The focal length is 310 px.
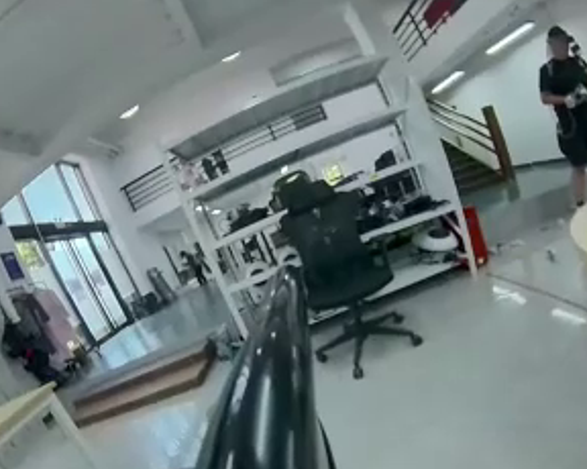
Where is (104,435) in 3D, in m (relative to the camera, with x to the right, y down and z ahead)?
(-1.550, 1.566, 1.850)

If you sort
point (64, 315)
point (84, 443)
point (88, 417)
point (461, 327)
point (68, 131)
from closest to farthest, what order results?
1. point (84, 443)
2. point (461, 327)
3. point (88, 417)
4. point (68, 131)
5. point (64, 315)

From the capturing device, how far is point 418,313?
2067 mm

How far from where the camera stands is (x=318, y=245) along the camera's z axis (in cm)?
208.8

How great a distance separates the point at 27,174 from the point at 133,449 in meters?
2.982

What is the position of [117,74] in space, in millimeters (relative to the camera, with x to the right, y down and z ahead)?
(-1543, -1551, 2549)

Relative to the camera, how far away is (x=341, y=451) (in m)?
1.056

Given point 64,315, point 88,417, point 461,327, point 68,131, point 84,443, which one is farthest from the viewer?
point 64,315

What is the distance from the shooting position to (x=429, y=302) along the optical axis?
7.112 ft

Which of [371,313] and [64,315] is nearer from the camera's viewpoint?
[371,313]

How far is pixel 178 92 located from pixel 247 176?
656.8cm

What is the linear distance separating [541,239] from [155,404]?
3.737m

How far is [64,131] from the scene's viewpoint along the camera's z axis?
8.621 ft

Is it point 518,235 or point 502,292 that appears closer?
point 502,292

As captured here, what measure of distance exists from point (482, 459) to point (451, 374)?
541mm

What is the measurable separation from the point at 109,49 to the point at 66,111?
800 millimetres

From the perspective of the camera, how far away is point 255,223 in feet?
7.540

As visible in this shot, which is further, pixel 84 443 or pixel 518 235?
pixel 518 235

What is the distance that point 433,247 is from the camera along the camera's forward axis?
94.38 inches

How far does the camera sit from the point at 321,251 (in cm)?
207.9

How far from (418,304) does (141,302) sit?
543.3cm

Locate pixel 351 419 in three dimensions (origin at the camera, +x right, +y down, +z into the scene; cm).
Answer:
(29.1, 84.0, 124.6)

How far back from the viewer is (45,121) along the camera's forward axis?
246.8cm
